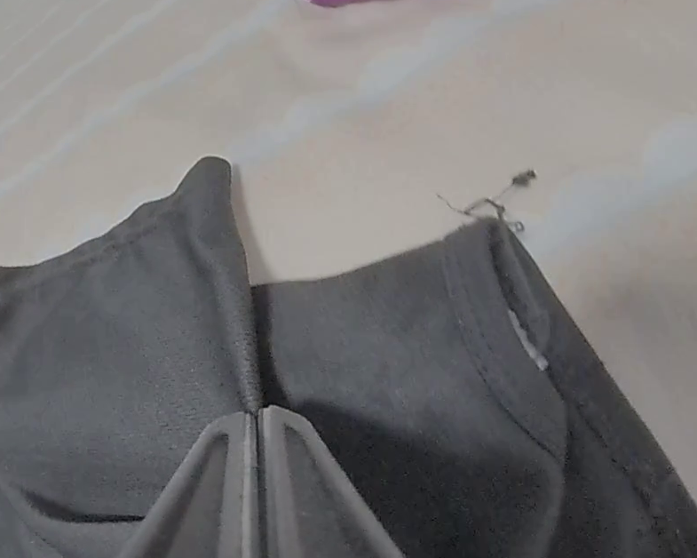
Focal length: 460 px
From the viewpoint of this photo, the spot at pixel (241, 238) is 14.8cm away.
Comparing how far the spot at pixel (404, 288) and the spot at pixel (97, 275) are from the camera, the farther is the spot at pixel (97, 275).
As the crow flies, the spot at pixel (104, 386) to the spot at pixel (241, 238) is 6.6cm.
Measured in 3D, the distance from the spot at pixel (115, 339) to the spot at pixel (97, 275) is 3.1cm.
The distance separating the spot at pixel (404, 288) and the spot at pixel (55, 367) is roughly 12.5cm.
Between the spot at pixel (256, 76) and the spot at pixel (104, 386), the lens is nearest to the spot at pixel (104, 386).
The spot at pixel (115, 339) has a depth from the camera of 14.0cm.
